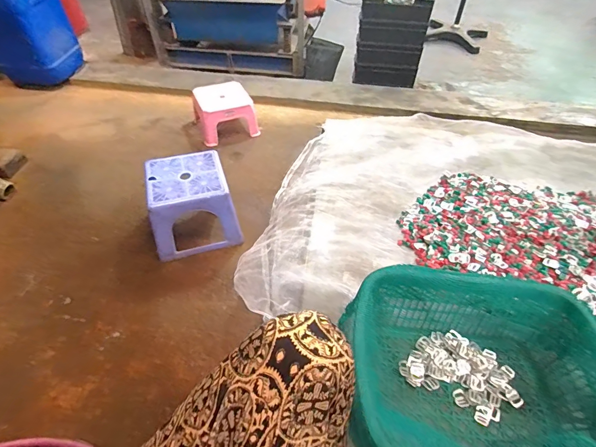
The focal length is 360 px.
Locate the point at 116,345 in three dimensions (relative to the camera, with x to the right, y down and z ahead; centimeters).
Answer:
(-45.4, 30.9, 92.1)

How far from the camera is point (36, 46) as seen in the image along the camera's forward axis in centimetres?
174.4

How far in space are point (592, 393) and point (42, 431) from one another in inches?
43.36

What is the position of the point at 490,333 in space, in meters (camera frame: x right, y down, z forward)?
(0.432, 0.247, 0.773)

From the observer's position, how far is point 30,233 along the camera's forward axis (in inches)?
46.59

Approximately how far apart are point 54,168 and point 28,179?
95mm

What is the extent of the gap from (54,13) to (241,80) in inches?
37.19

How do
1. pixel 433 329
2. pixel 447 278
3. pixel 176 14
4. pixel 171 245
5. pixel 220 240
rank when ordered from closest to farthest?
pixel 447 278 → pixel 433 329 → pixel 171 245 → pixel 220 240 → pixel 176 14

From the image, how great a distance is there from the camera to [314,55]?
2.002m

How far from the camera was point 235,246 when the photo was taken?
115.5cm

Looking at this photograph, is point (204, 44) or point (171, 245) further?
point (204, 44)

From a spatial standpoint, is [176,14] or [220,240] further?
[176,14]

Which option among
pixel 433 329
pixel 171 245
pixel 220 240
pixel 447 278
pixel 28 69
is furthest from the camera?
pixel 28 69

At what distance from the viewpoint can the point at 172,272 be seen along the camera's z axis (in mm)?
1053

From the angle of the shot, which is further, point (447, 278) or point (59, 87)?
point (59, 87)

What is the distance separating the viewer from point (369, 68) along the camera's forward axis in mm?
2139

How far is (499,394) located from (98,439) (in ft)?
2.802

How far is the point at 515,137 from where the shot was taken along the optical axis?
1.357m

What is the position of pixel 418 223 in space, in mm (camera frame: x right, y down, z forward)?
(353, 1, 1018)

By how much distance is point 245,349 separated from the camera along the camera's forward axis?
1.128 feet

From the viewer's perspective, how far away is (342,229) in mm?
998

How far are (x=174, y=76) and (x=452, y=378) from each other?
1993 mm

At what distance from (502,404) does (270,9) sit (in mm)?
2187
